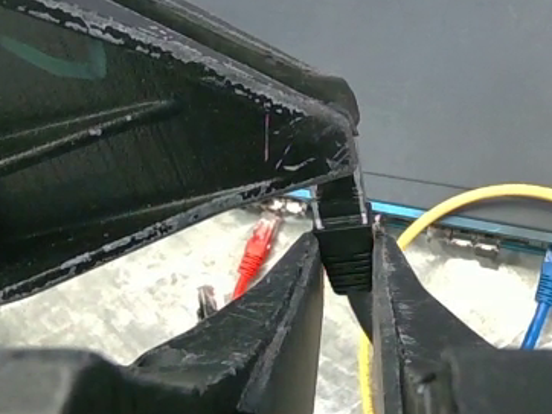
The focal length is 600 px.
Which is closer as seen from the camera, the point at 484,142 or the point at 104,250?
the point at 104,250

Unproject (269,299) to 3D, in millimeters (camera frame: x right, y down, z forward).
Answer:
(-1, 15, 102)

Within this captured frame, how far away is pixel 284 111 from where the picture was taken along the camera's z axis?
11.5 cm

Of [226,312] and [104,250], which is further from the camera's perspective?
[104,250]

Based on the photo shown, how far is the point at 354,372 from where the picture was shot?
0.35 meters

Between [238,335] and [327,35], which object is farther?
[327,35]

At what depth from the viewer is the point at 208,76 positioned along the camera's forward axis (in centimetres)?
10.9

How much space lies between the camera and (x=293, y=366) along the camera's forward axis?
91 millimetres

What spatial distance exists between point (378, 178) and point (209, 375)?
28.3 cm

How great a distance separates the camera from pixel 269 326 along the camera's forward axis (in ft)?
0.30

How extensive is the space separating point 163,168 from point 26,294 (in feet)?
0.11

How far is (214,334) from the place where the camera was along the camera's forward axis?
0.09 m

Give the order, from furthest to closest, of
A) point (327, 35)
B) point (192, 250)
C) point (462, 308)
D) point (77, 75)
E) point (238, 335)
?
point (192, 250) > point (327, 35) > point (462, 308) > point (77, 75) > point (238, 335)

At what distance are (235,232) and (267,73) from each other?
0.30 metres

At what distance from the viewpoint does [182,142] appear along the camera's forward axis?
117mm

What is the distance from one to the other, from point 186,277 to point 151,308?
3.1 centimetres

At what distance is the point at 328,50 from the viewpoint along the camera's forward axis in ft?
1.25

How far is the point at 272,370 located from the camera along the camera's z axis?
7.4 cm

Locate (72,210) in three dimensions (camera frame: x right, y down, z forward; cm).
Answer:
(-3.9, 0.1, 12.4)

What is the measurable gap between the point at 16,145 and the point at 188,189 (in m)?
0.03

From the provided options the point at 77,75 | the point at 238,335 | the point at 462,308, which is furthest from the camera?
the point at 462,308

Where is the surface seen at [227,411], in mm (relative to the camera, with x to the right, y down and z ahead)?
(-4, 17, 52)

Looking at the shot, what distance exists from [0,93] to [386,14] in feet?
1.00
